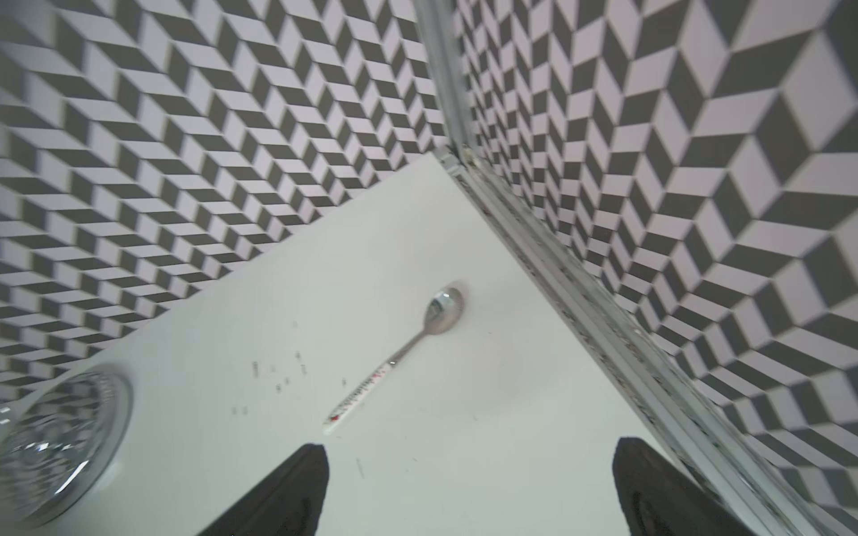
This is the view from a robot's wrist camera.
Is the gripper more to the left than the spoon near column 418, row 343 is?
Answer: No
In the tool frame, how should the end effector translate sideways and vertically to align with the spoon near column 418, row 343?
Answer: 30 millimeters left, 113 millimeters down
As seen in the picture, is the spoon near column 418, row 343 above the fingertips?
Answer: Yes
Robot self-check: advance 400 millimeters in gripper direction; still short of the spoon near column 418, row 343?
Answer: No
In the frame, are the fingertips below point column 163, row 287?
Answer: Yes
